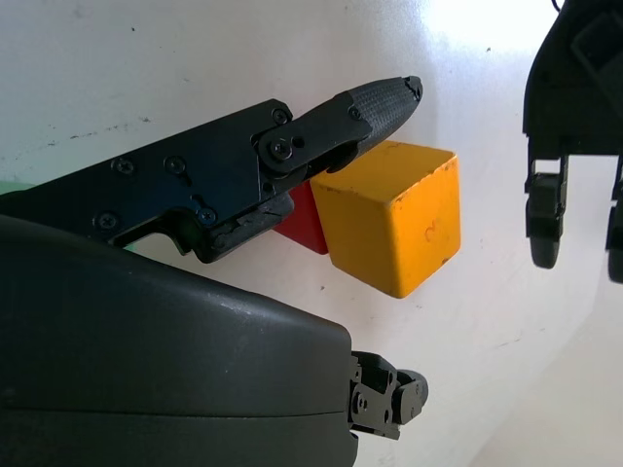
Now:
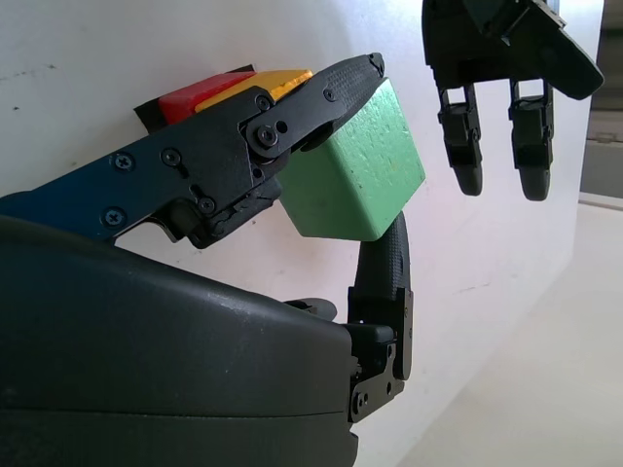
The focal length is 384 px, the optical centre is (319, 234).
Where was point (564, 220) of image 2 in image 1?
[589, 273]
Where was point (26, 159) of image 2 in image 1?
hidden
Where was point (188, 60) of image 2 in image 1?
hidden
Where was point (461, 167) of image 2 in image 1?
[540, 239]
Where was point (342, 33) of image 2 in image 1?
[431, 88]
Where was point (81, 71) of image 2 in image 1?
[177, 125]
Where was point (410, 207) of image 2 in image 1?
[464, 266]
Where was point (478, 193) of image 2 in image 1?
[551, 266]
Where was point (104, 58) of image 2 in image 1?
[202, 111]
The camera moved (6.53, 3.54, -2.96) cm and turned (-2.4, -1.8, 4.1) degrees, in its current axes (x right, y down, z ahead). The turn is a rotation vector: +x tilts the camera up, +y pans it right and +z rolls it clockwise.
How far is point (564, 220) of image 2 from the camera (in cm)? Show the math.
Match in image 1: (589, 273)
Lens distortion: small
With the camera's turn undone = (589, 273) rotated by (2.4, 1.8, -4.1) degrees = (608, 237)
Disparity in x = 608 - 564 = 44 px
Pixels from centre = 608 - 319 = 289 px
Depth = (focal length * move right - pixels from centre * move ahead) / disparity = (384 * 6.53 - 289 * (-2.96)) / 44 = (2507.52 - (-855.44)) / 44 = 3362.96 / 44 = 76.4 cm
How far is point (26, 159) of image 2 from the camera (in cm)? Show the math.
Match in image 1: hidden, so can't triangulate
Depth by eye ≈ 20.1 cm
